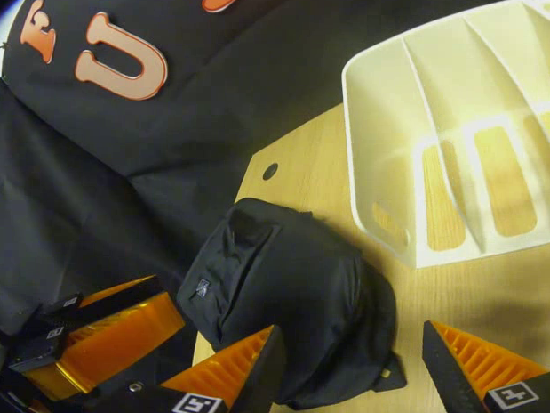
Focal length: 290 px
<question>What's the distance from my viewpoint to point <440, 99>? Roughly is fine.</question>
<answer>30 centimetres</answer>
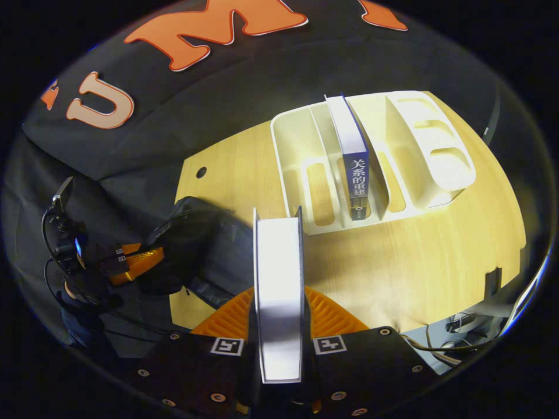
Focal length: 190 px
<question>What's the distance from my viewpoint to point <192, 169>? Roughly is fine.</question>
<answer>72 centimetres</answer>
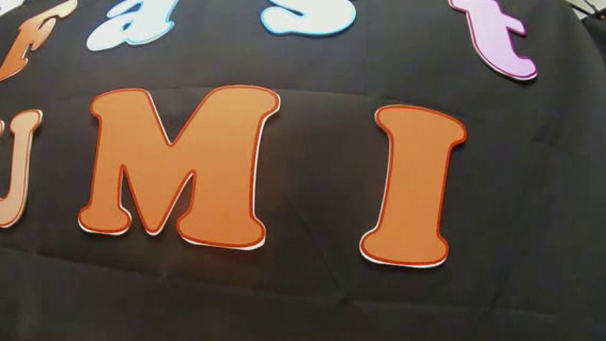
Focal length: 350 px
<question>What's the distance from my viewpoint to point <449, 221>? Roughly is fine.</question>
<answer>53 centimetres</answer>
